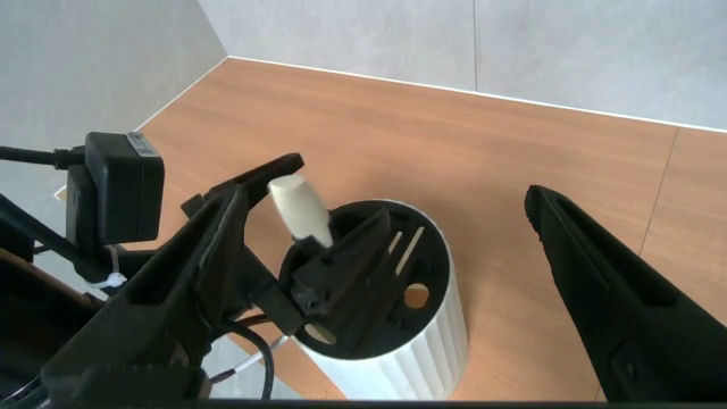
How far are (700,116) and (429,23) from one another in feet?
1.45

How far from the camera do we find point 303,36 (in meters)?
0.90

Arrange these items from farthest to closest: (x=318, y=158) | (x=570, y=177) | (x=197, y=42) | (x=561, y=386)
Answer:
(x=197, y=42) > (x=318, y=158) > (x=570, y=177) > (x=561, y=386)

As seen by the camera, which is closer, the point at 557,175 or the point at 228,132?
the point at 557,175

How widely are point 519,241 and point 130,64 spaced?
3.243 ft

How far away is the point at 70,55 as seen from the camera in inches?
32.95

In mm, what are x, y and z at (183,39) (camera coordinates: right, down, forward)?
(-485, -448, 1004)

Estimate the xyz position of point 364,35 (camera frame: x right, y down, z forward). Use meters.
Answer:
(0.003, -0.357, 0.787)

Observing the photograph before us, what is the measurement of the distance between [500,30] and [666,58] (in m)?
0.23

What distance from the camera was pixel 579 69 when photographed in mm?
587

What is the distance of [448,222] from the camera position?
57.9 centimetres

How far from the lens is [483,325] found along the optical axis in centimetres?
46.3

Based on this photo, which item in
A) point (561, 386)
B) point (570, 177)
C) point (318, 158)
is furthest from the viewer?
point (318, 158)

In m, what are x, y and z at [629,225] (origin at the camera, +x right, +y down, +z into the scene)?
(0.366, 0.029, 0.508)

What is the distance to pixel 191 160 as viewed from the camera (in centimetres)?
87.6

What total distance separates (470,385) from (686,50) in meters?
0.52

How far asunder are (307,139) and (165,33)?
1.690ft

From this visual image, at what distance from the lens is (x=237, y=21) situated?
1.01 m

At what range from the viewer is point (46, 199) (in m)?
0.88

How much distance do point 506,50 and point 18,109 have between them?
3.289 ft

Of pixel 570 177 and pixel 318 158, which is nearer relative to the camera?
pixel 570 177

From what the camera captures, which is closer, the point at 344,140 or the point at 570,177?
the point at 570,177

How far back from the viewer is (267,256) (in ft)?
1.98
